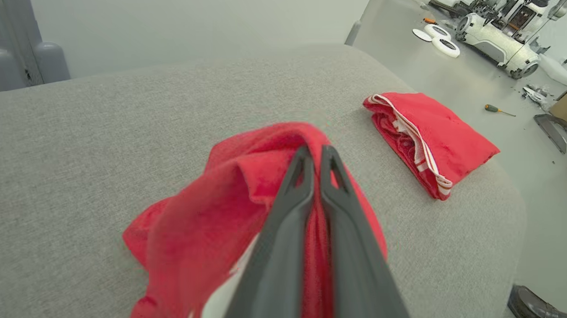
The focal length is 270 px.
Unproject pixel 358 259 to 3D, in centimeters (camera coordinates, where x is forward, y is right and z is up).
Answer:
(6.3, 1.7, -2.3)

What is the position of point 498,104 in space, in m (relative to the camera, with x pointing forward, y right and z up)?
(1.538, 1.346, 0.337)

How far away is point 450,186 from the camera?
1.000ft

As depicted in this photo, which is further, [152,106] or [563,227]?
[563,227]

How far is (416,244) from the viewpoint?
0.942 feet

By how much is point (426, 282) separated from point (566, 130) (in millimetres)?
2174

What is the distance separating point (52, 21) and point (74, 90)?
300 mm

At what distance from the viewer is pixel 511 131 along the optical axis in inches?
53.60

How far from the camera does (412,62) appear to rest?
157.0cm

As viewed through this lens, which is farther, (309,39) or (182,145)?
(309,39)

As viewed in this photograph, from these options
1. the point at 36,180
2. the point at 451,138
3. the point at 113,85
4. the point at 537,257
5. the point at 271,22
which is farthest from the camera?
the point at 537,257

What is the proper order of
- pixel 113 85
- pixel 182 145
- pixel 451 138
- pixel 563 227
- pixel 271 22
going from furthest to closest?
pixel 563 227 > pixel 271 22 > pixel 451 138 > pixel 113 85 > pixel 182 145

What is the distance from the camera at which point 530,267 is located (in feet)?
2.640

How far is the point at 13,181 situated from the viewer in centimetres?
21.4

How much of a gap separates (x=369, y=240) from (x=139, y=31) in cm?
66.3

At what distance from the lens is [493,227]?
0.356 metres

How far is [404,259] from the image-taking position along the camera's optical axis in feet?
0.886

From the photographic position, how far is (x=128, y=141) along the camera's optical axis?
10.30 inches

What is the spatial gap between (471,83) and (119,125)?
200.8cm

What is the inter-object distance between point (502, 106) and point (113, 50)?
1.968 metres

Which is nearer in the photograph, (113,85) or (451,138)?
(113,85)

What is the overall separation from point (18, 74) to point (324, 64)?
1.812 feet

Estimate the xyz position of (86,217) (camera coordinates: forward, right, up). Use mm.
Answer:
(211, -145, -43)
